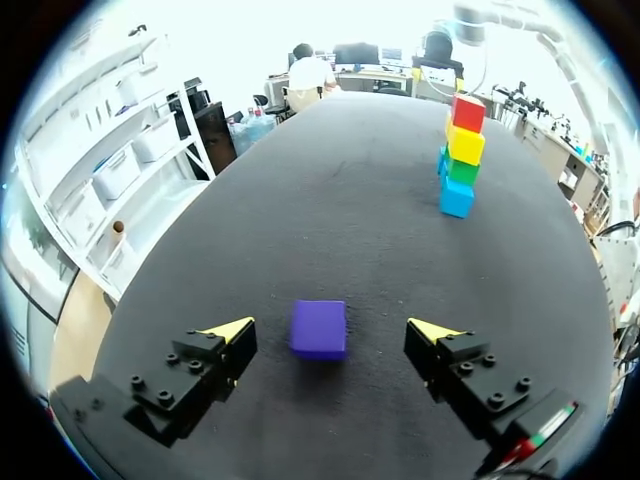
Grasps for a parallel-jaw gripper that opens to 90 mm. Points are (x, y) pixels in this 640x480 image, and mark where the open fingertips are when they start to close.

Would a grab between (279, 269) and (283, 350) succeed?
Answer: No

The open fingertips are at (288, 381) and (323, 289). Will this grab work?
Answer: Yes

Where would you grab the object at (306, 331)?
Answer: [[282, 333], [363, 337]]

